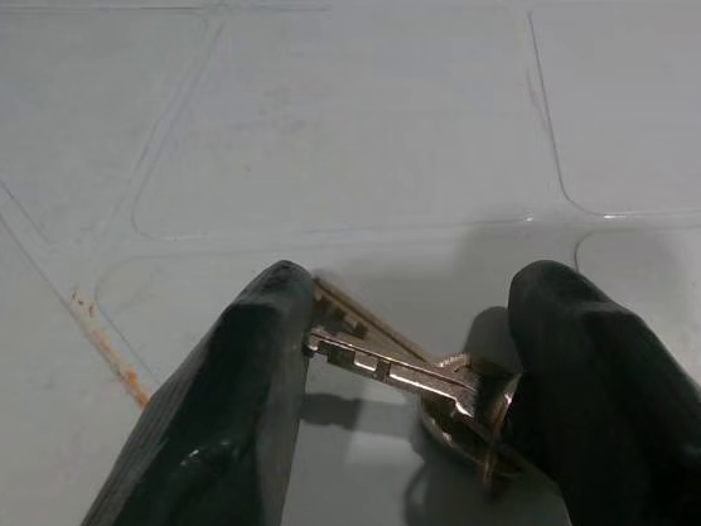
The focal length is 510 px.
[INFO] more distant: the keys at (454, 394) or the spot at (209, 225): the spot at (209, 225)
